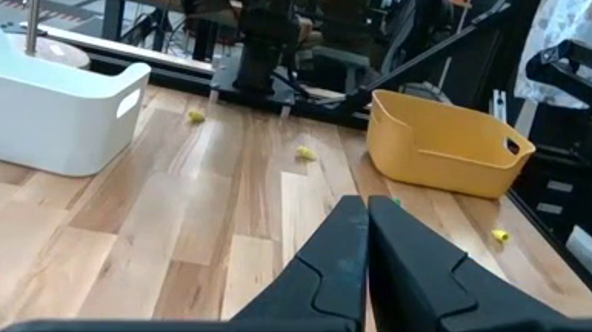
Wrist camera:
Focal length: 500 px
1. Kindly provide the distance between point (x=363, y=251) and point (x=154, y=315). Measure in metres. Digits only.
0.294
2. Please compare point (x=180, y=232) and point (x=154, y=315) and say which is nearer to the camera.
point (x=154, y=315)
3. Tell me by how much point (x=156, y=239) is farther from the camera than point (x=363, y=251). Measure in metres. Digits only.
0.335
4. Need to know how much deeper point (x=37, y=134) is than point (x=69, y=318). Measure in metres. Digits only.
0.119
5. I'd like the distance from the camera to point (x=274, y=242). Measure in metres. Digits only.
0.445
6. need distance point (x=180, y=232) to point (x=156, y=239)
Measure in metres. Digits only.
0.023
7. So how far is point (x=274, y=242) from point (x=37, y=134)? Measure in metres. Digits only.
0.225
